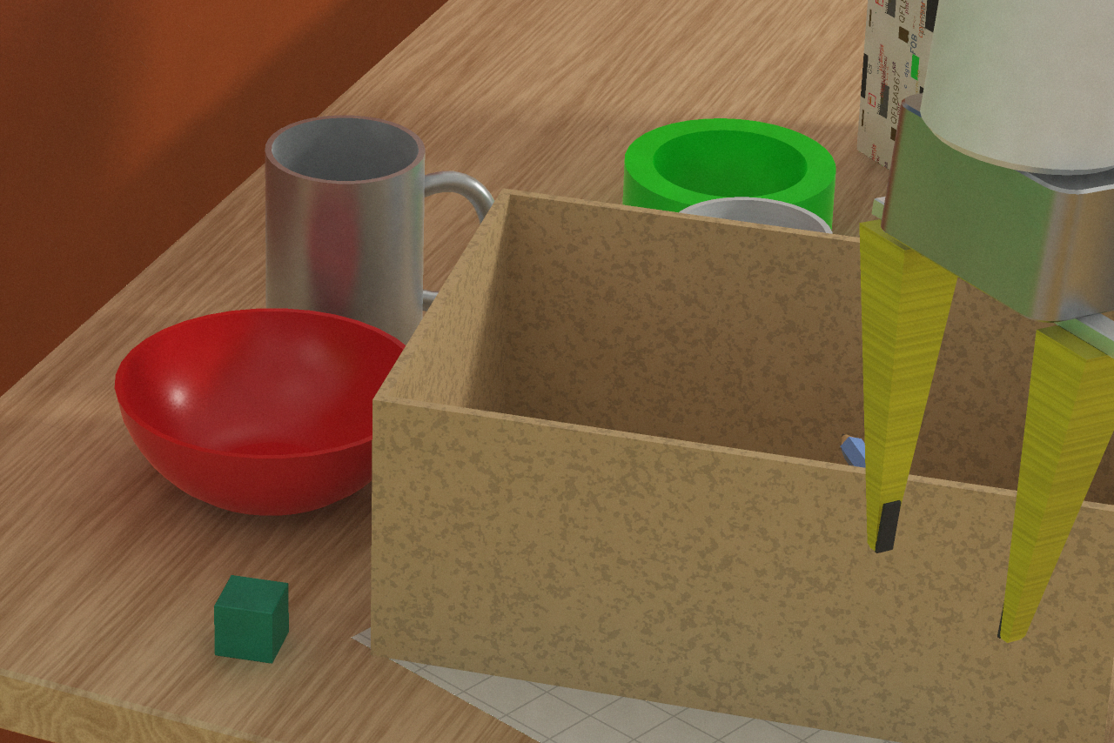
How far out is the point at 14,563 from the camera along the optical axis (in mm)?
1640

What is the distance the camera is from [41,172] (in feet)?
6.516

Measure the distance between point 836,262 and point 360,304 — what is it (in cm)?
23.1

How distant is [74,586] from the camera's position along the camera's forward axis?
1625 mm

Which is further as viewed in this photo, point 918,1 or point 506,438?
point 918,1

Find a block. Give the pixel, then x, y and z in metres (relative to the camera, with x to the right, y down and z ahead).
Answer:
(251, 619), at (-0.124, 0.101, 1.569)

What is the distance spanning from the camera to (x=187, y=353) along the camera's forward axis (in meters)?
1.730

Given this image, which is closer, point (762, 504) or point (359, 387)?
point (762, 504)

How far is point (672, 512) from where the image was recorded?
1.518 metres

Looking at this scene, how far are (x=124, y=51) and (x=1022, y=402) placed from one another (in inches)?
23.44

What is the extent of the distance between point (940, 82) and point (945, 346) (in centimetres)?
53.3

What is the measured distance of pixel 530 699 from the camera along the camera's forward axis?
1560 mm

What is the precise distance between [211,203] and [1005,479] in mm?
646

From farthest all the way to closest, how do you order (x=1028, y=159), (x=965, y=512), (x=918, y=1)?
(x=918, y=1) > (x=965, y=512) > (x=1028, y=159)

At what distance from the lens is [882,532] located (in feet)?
4.114

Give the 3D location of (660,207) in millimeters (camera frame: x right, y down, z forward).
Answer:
(50, -79, 1865)

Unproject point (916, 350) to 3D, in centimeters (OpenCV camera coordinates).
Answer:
(11.4, -0.7, 122.9)

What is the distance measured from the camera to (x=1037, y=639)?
4.932 feet
